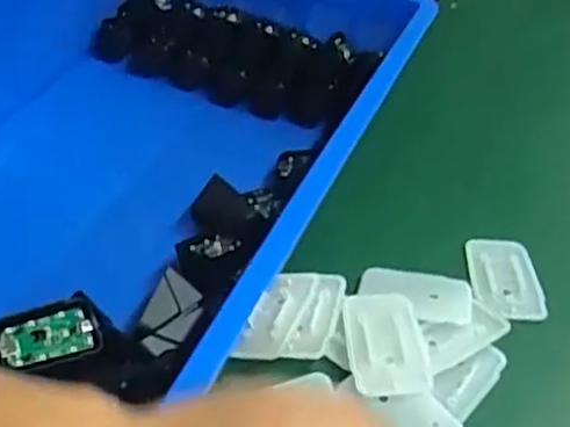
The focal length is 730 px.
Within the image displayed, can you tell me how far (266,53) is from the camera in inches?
29.90

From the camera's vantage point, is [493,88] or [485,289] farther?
[493,88]

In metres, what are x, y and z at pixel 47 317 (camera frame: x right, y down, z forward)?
(-0.169, 0.074, 0.511)

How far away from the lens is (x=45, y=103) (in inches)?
29.57

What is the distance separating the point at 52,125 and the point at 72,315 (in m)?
0.301

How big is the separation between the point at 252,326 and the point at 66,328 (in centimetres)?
15.9

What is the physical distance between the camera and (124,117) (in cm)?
78.2

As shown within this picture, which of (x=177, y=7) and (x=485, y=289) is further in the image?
(x=177, y=7)

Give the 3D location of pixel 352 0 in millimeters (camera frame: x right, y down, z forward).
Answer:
(69, -217, 743)

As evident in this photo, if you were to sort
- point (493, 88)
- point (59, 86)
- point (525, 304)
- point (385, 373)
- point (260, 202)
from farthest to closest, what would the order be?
1. point (493, 88)
2. point (59, 86)
3. point (260, 202)
4. point (525, 304)
5. point (385, 373)

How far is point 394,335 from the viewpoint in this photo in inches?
16.54

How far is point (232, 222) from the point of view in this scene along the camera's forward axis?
645 millimetres

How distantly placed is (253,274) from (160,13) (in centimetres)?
43.1

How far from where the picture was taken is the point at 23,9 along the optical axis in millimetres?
683

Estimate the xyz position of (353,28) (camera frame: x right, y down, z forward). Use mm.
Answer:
(71, -193, 759)

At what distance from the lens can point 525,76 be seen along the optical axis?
857 mm

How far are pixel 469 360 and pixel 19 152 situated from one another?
20.12 inches

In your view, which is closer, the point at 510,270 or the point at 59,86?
the point at 510,270

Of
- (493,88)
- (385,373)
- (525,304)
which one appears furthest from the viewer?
(493,88)

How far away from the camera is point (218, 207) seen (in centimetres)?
64.2

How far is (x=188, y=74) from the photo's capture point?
79.7 centimetres

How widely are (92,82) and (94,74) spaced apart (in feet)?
0.036

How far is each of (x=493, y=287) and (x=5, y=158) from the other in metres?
0.495
